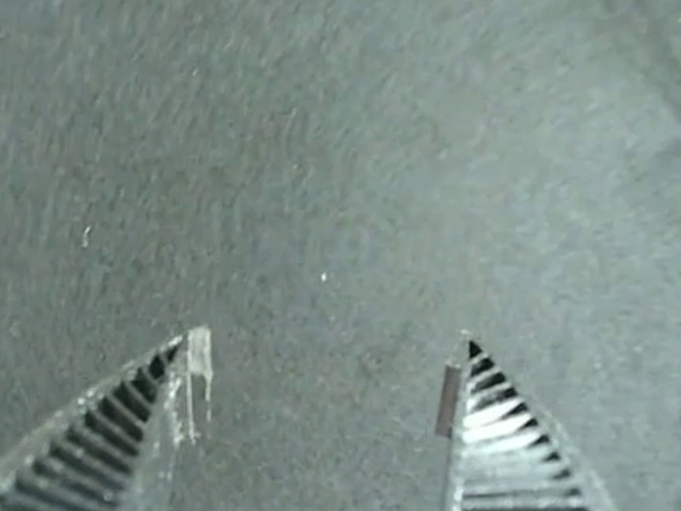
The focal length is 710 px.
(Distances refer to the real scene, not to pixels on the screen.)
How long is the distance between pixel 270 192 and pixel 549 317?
3.25 inches

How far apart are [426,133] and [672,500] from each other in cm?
11.6

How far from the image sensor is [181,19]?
0.637 feet

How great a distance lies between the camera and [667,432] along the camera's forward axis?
19.9 centimetres

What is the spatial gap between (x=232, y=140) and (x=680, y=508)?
0.152 m

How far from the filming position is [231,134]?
190mm

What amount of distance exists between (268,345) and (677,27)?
6.21 inches

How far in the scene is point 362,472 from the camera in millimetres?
180

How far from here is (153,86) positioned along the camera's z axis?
188 mm

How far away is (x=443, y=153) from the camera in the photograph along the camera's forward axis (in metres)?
0.202

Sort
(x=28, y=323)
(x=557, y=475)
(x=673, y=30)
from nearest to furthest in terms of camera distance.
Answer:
(x=557, y=475)
(x=28, y=323)
(x=673, y=30)

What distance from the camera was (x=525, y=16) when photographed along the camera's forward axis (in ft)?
0.712

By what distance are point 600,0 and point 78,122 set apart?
158 mm

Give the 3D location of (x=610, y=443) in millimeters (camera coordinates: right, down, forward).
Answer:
(70, 49, 195)

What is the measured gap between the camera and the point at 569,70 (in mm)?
216

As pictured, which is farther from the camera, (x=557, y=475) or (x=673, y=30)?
(x=673, y=30)

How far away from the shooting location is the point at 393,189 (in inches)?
7.75

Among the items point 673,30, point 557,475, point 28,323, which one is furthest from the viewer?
point 673,30

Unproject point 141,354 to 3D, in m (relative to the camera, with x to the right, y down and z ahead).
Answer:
(-0.050, 0.025, 0.173)

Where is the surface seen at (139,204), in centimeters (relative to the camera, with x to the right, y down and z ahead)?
(-5.3, -1.3, 18.1)

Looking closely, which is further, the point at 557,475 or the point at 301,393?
the point at 301,393

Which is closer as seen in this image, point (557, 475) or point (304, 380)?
point (557, 475)

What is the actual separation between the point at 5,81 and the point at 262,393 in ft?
0.350
